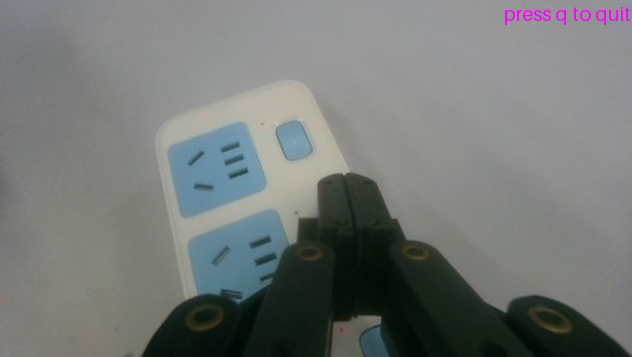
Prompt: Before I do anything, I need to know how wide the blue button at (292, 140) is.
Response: about 0.012 meters

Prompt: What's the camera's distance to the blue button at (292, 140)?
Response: about 0.133 meters

